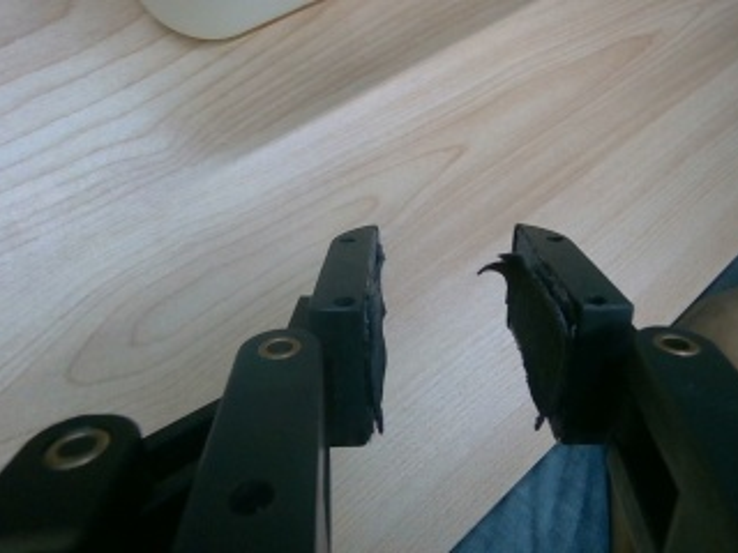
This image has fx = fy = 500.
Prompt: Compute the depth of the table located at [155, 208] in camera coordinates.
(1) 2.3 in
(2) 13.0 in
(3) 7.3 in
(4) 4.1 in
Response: (3) 7.3 in

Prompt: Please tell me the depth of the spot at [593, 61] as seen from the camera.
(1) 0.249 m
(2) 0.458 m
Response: (1) 0.249 m

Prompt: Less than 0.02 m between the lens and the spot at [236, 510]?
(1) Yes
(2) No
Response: (2) No

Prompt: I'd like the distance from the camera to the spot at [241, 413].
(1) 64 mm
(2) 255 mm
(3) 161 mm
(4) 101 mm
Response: (1) 64 mm

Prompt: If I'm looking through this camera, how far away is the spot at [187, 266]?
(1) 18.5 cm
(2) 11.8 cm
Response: (1) 18.5 cm

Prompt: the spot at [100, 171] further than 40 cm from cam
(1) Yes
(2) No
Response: (2) No

